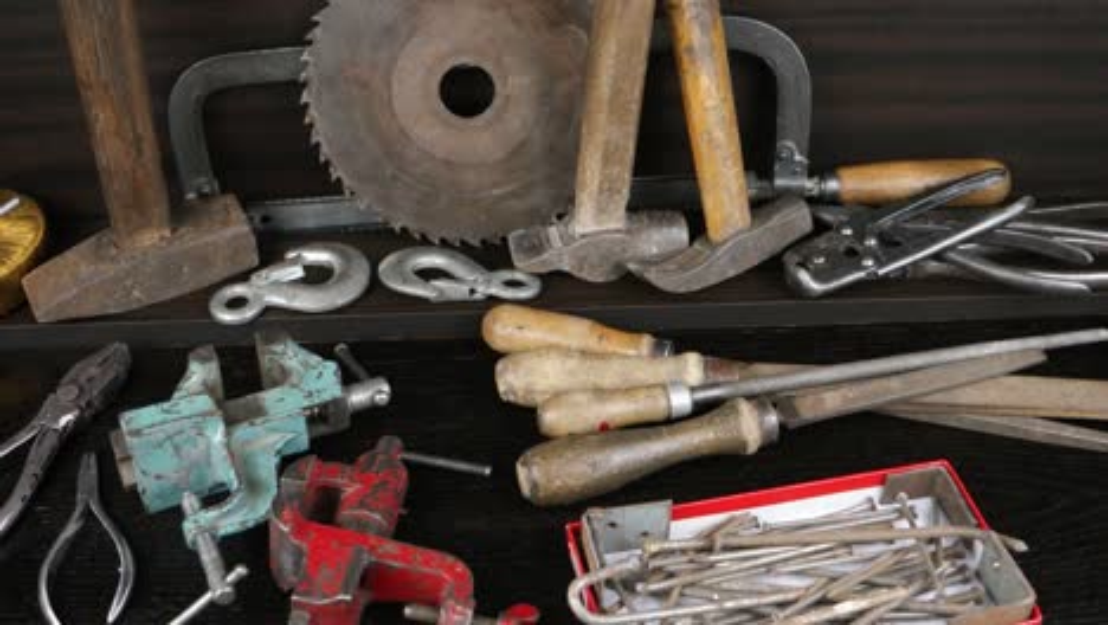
* **est. distance the green bench vise at pixel [233, 439] to the hammer head at pixel [145, 266]:** 14 cm.
* **the metal hook at pixel [458, 278] end-to-end length:** 9 cm.
* **the hammer head at pixel [145, 266] width, estimated:** 4 cm.
* **estimated depth of the hammer head at pixel [145, 266]:** 93 cm.
* **the hammer head at pixel [145, 266] length:** 12 cm.
